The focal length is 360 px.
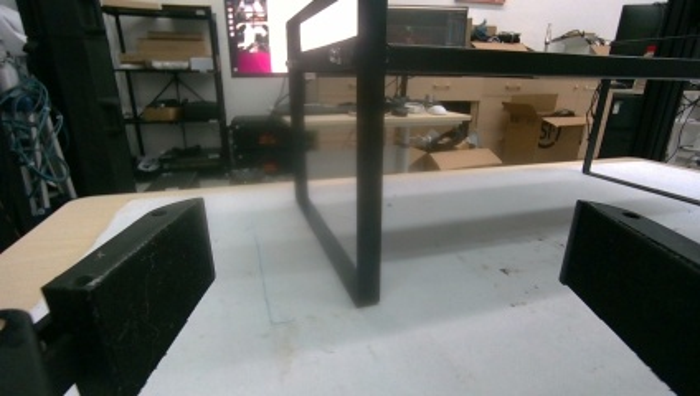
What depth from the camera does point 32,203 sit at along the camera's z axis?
1.69m

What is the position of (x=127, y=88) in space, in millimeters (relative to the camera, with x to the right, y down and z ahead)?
(-1746, -868, 2793)

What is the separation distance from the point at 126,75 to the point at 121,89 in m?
0.13

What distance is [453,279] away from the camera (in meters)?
0.25

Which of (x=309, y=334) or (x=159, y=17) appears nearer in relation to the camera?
(x=309, y=334)

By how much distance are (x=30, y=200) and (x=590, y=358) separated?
220.9 cm

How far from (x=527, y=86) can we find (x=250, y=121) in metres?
2.11

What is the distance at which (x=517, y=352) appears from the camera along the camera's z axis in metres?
0.19

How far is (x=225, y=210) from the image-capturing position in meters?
0.37

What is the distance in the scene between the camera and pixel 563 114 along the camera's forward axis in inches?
100.91

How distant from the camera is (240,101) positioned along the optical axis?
9.810 feet

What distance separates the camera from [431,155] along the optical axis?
89.29 inches

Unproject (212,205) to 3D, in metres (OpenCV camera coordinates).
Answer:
(-0.150, 0.007, 0.388)

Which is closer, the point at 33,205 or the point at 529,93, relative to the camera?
the point at 33,205

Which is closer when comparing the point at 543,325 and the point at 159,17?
the point at 543,325

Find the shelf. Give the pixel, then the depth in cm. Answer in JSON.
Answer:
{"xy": [368, 165], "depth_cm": 19.1}

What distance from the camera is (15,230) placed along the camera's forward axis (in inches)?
58.92

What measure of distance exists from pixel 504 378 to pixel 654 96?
1.98 m
